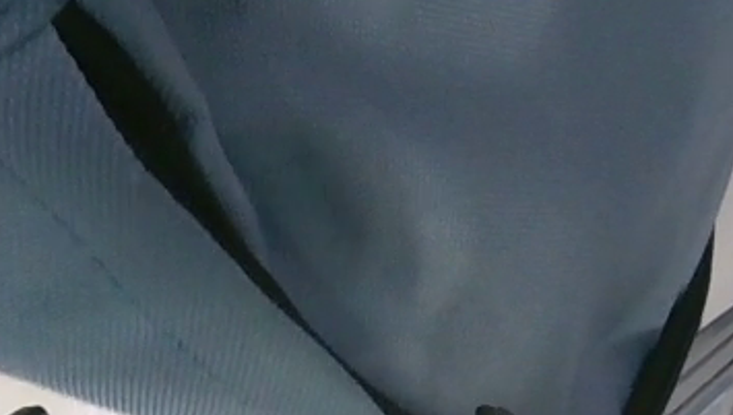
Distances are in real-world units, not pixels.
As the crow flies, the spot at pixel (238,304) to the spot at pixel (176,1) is four centimetres.
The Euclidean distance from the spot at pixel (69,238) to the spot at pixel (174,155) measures two centimetres.
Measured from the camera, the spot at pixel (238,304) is thirteen centimetres away.
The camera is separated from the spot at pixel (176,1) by twelve centimetres.
